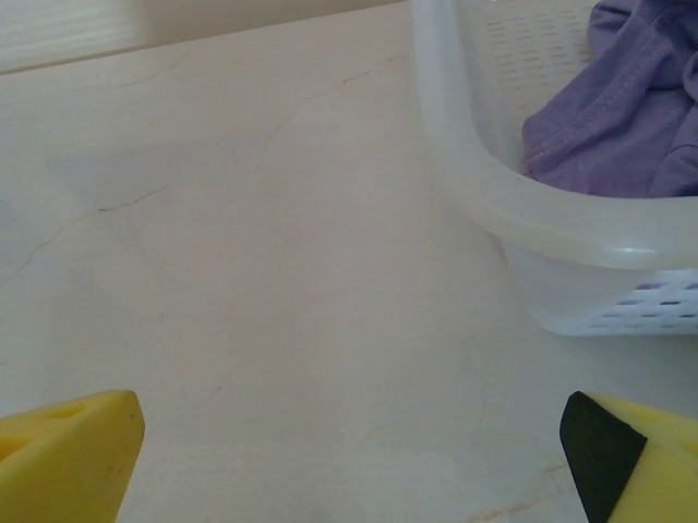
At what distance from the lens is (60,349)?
209 millimetres

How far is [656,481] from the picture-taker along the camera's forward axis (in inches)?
2.64

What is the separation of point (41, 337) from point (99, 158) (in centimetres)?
15.2

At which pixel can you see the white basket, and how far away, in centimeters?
(513, 207), 7.6 centimeters

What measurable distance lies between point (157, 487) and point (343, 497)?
0.071 meters

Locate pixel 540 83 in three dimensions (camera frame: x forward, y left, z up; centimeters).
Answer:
(25.7, -11.7, 10.8)

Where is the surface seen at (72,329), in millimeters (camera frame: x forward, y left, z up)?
(215, 139, -35)

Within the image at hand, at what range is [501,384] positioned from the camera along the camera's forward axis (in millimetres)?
158

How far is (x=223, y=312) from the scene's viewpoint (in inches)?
8.02

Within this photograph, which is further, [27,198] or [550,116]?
[27,198]

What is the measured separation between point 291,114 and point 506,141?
145 mm

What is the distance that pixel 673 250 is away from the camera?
0.231ft

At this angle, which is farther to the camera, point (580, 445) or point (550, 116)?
point (550, 116)

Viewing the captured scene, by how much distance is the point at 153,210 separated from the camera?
262mm

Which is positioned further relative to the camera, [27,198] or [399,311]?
[27,198]

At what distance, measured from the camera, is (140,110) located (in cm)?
34.5

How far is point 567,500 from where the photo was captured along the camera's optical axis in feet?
0.435

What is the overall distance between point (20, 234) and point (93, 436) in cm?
26.0

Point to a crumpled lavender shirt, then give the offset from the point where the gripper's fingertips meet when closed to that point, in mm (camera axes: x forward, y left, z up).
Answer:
[627, 114], offset (98, -126, 100)
